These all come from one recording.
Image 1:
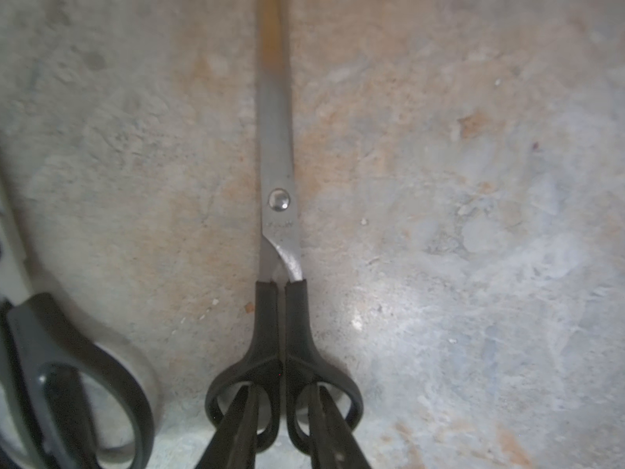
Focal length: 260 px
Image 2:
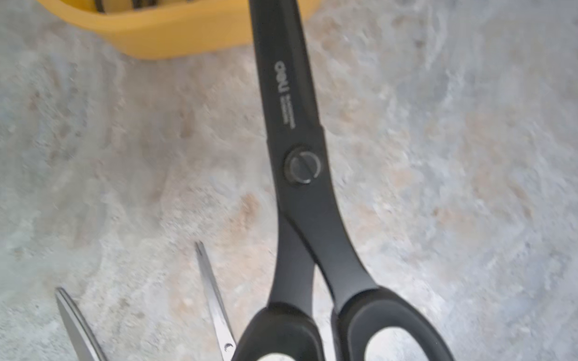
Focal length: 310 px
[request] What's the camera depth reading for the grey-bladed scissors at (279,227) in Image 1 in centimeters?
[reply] 8.2
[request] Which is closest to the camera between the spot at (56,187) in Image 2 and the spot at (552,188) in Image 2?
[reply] spot at (56,187) in Image 2
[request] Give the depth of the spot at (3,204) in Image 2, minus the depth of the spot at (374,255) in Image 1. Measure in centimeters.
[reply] 8.6
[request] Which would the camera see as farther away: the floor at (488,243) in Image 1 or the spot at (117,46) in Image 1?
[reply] floor at (488,243) in Image 1
